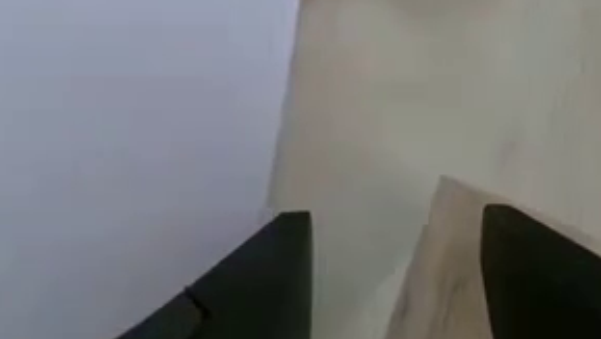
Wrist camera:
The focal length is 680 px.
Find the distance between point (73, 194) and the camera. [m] 0.111m
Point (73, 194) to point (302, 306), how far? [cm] 4.4cm
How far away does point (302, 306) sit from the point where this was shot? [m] 0.091m
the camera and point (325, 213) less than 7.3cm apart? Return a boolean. false
